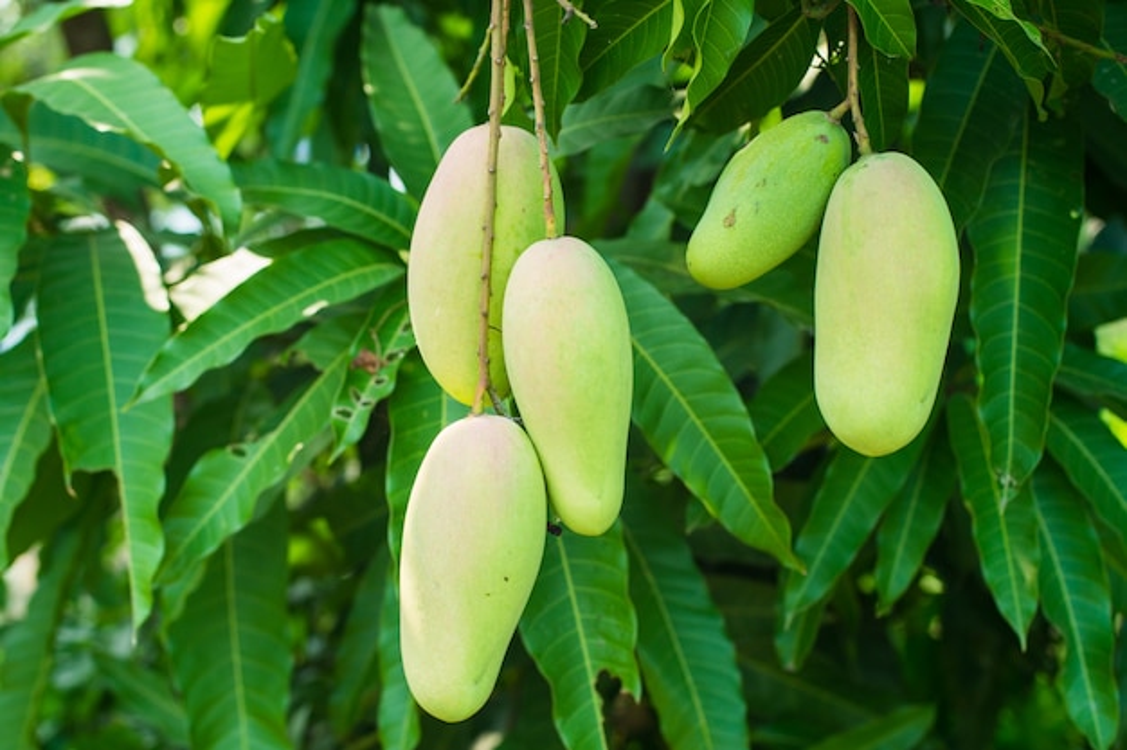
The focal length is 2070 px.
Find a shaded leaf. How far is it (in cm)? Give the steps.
Location: (699, 421)
Edges: (613, 263), (793, 565)
Span in the image = sqrt((793 - 613)^2 + (565 - 263)^2) = 352 px
Physical span ≈ 19.7 cm
Depth = focal length * physical span / span in the image = 2070 * 19.7 / 352 = 115.8 cm
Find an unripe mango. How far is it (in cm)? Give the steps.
Location: (468, 560)
Edges: (440, 718), (494, 416)
Span in the image = sqrt((494 - 440)^2 + (718 - 416)^2) = 307 px
Physical span ≈ 11.9 cm
Depth = focal length * physical span / span in the image = 2070 * 11.9 / 307 = 80.2 cm
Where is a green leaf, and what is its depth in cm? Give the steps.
Location: (105, 380)
Edges: (87, 232), (144, 617)
Span in the image = sqrt((144 - 87)^2 + (617 - 232)^2) = 389 px
Physical span ≈ 23.4 cm
Depth = focal length * physical span / span in the image = 2070 * 23.4 / 389 = 124.5 cm
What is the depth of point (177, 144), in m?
1.22
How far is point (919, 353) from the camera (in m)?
0.82
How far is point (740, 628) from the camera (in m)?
1.52
